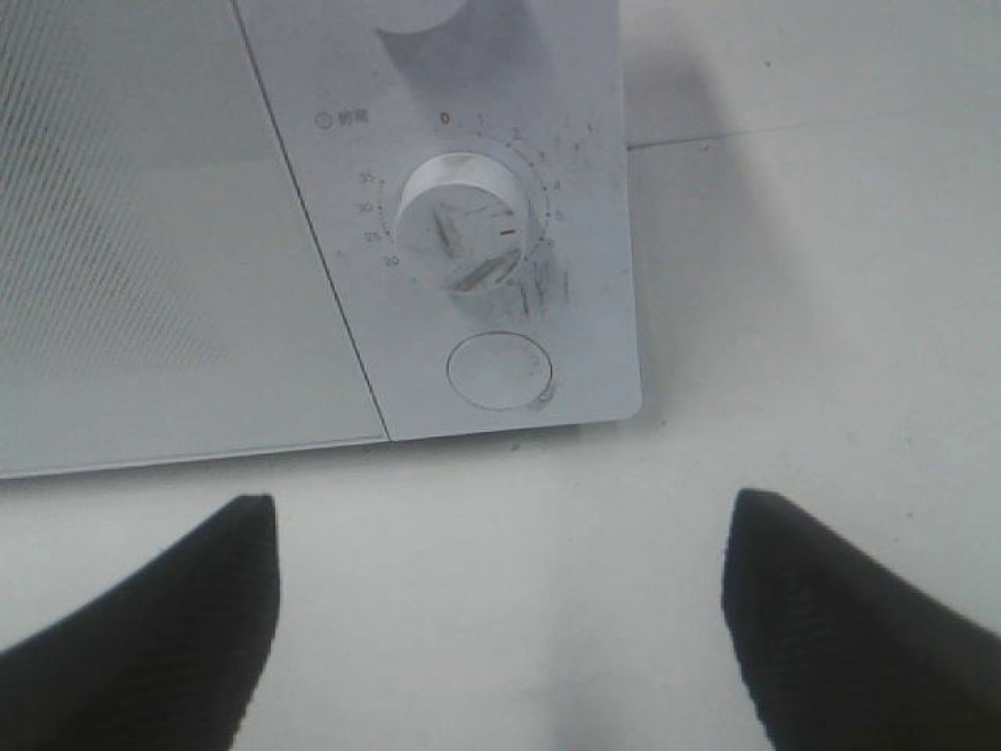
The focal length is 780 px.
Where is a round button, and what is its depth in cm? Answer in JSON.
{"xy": [498, 371], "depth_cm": 26.4}
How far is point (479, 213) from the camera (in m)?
0.207
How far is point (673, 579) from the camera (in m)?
0.244
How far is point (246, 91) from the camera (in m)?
0.207
